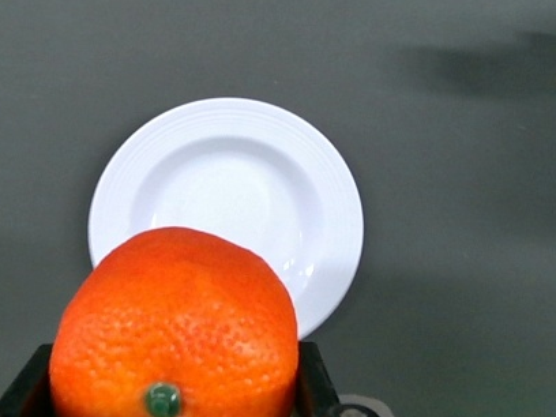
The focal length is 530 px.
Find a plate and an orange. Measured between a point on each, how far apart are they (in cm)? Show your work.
Plate: at (240, 169), depth ~ 44.4 cm
Orange: at (173, 367), depth ~ 12.5 cm
Offset across the image ~ 6.7 cm
Depth offset = 44.4 - 12.5 = 31.9 cm
Total distance = sqrt(offset across the image**2 + depth offset**2) = sqrt(6.7**2 + 31.9**2) = 32.6 cm
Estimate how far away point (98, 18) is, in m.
0.422
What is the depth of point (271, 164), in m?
0.437
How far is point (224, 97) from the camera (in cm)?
43.9
